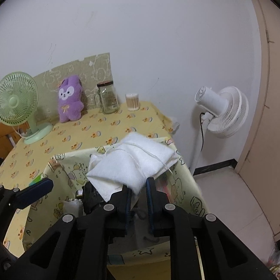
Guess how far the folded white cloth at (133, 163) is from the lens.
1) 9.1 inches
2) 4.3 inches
2)
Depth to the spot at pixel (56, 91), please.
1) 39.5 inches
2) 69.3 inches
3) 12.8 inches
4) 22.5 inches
4)
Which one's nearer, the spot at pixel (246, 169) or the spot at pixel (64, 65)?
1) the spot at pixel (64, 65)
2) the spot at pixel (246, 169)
1)
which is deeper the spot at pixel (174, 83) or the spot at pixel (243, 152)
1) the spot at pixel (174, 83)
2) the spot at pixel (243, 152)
2)
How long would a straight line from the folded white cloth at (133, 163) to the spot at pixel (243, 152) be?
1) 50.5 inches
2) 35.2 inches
1)
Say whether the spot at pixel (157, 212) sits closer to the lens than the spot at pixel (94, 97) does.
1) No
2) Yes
2)
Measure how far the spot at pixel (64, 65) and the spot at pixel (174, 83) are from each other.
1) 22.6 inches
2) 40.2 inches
1)
